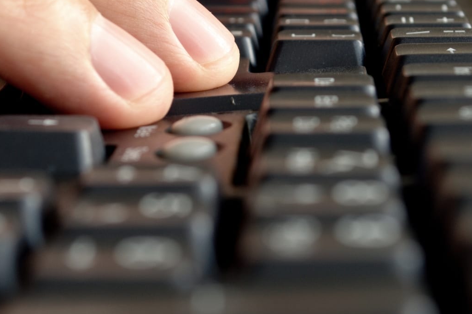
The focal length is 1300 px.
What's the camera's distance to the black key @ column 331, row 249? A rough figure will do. 5 inches
